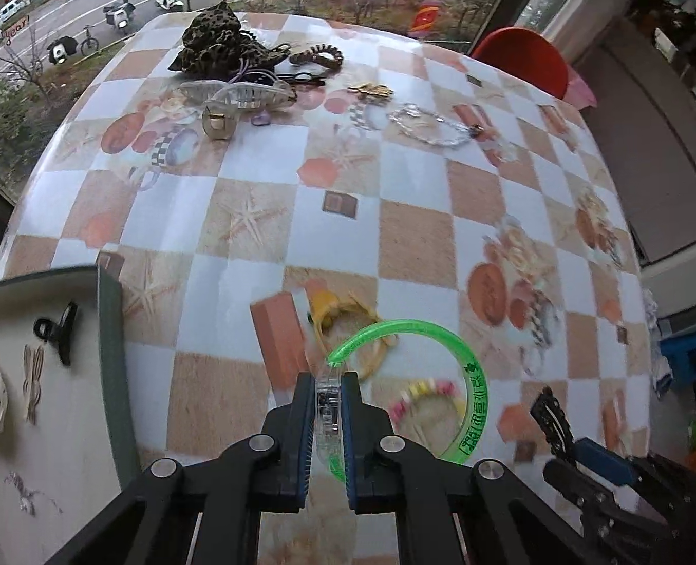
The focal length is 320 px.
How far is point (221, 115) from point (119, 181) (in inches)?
3.93

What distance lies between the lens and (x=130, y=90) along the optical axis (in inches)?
9.07

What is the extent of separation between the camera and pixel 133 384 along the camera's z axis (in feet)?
0.533

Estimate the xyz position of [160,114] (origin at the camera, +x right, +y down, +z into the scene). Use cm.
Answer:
(-17.2, -16.2, 22.9)

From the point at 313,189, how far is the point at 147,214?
5.09 inches

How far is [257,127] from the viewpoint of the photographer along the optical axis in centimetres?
24.5

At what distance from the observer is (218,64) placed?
0.238 meters

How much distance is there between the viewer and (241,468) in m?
0.058

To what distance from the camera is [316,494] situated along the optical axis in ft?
0.549

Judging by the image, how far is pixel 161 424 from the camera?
0.523 ft

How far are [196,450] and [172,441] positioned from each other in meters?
0.017

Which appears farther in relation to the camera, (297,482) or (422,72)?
(422,72)

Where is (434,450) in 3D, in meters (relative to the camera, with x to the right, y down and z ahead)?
(0.062, 0.115, 0.191)

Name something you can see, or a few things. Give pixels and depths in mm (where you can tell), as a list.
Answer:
- grey tray (112,361): 145 mm
- tabletop (428,237): 244 mm
- translucent green plastic bangle (475,403)

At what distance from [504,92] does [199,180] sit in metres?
0.428

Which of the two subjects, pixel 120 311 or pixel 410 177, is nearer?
pixel 120 311

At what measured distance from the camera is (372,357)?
20.4 centimetres

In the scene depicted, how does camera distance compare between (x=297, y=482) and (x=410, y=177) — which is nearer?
(x=297, y=482)
